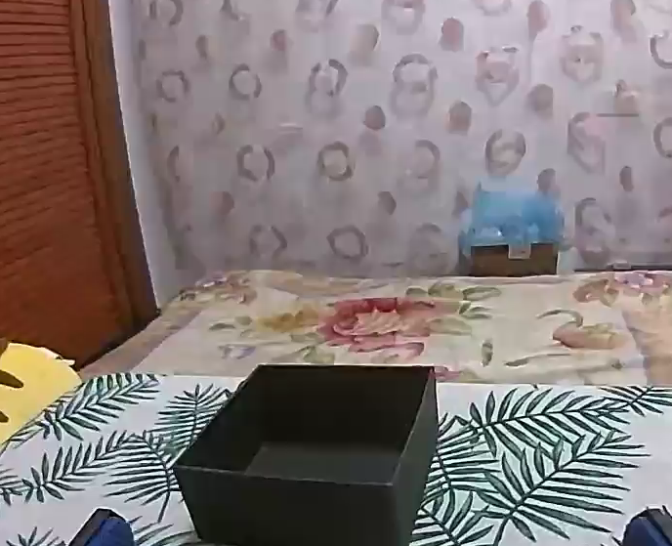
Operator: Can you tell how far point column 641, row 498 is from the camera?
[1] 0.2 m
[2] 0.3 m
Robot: 2
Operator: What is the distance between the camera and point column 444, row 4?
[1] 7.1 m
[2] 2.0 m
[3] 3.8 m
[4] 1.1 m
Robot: 2
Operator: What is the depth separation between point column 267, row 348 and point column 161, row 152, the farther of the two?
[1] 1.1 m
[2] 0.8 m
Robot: 1
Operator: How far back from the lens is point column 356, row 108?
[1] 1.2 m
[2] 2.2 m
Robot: 2
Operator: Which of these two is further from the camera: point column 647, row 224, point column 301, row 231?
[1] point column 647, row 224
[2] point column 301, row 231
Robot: 2
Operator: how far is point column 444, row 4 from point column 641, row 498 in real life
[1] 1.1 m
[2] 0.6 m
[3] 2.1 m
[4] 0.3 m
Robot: 3
